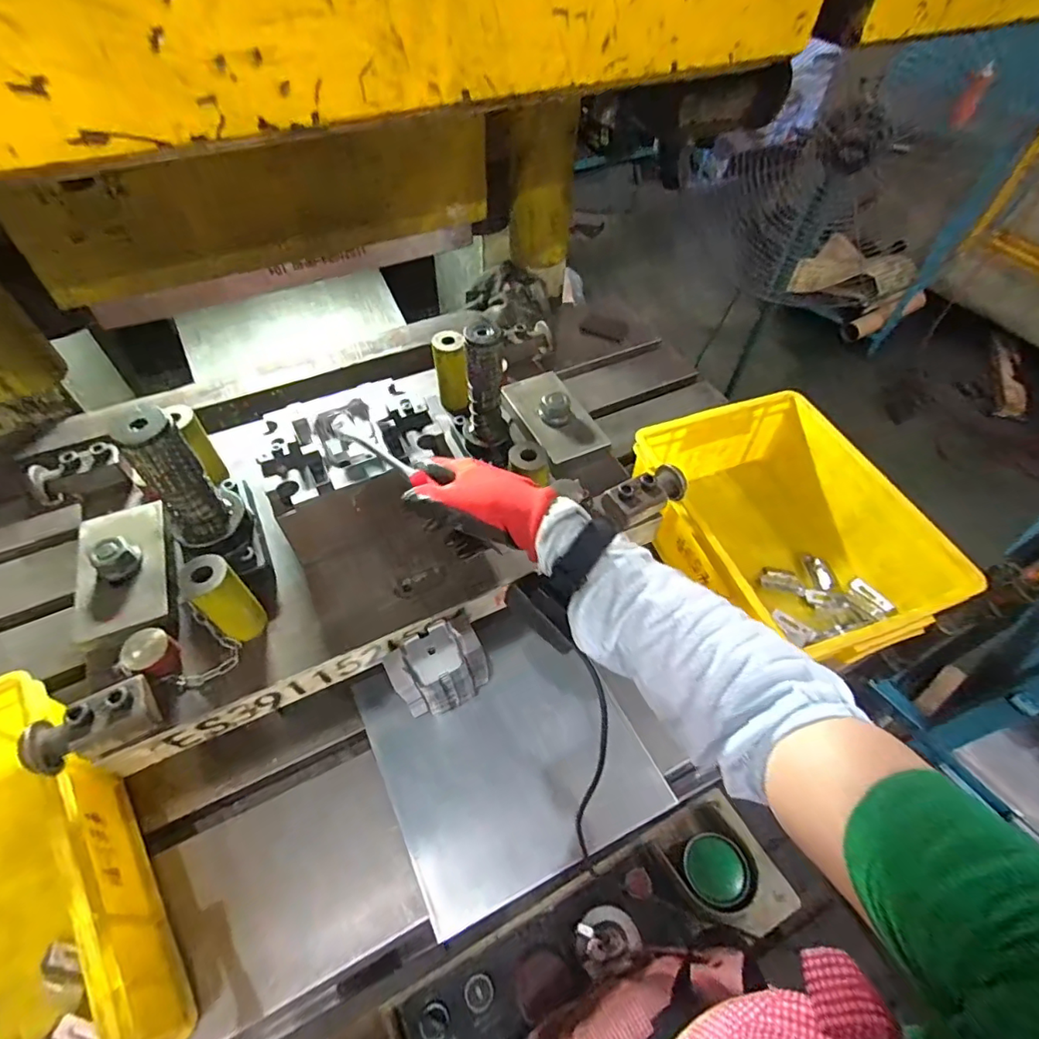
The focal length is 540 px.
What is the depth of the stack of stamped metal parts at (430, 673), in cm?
56.8
